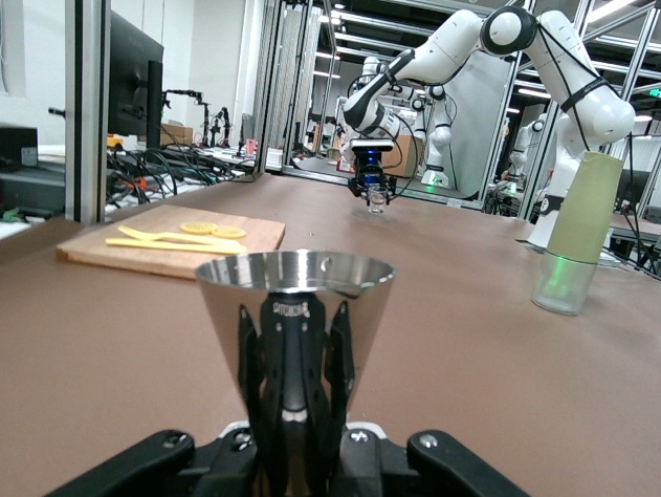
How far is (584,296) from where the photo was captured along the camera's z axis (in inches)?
23.41

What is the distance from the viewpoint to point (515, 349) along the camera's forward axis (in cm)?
44.8

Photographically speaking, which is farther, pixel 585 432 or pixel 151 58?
pixel 151 58

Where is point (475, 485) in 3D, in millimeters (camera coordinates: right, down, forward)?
(34, 56, 94)

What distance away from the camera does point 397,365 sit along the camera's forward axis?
0.371 meters

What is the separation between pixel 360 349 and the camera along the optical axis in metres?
0.098

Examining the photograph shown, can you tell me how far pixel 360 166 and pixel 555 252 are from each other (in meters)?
0.628

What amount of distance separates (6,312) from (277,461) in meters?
0.365

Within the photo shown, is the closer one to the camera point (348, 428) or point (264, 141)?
point (348, 428)

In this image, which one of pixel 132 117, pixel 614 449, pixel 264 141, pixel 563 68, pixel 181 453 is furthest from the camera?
pixel 264 141

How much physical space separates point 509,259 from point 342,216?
0.425 m

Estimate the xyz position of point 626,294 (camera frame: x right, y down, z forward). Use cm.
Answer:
(57.6, 8.9, 77.7)

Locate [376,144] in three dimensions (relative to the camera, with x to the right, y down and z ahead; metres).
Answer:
(0.125, -0.282, 1.104)

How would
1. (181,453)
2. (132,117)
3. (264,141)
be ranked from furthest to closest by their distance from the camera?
1. (264,141)
2. (132,117)
3. (181,453)

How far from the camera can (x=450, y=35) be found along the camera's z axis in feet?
3.574

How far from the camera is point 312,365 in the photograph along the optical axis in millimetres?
89

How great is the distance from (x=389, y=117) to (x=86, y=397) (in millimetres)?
1102

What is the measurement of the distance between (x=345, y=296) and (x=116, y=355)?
290 millimetres

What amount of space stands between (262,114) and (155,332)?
1.485 meters

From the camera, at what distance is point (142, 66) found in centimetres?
125.6

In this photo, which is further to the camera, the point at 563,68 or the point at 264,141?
the point at 264,141

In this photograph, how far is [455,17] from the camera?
43.20 inches

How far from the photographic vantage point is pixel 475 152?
2.726 m
